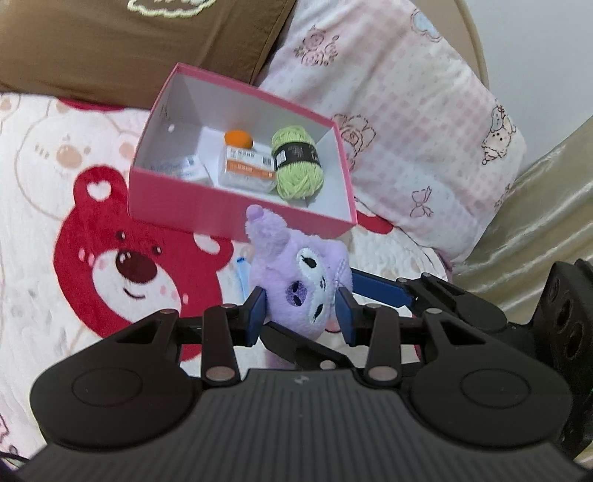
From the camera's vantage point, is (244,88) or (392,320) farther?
(244,88)

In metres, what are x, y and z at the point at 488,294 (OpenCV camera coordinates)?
(0.661, 0.232, 0.785)

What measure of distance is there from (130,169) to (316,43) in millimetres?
348

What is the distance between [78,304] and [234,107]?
14.04 inches

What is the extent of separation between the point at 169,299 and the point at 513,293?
3.124 ft

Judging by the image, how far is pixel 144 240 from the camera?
0.30 metres

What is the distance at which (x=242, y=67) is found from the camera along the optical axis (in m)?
0.38

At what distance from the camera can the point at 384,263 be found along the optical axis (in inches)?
20.07

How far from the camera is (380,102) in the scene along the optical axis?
443mm

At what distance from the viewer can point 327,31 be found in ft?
1.19

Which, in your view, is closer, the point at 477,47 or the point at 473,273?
the point at 477,47

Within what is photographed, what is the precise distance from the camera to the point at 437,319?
0.278 ft

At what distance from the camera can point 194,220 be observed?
1.035 ft

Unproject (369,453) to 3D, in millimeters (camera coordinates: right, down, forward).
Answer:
(13, 41, 36)

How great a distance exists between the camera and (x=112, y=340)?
2.53 inches

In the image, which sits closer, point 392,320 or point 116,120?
point 392,320

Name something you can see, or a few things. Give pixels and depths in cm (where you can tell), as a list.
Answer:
- plush toy [300,282]: 14.7 cm
- box [237,211]: 30.7 cm
- blanket [48,237]
- lime-green yarn ball [298,171]: 41.4 cm
- orange ball [239,138]: 41.9 cm

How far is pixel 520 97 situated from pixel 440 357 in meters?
0.73
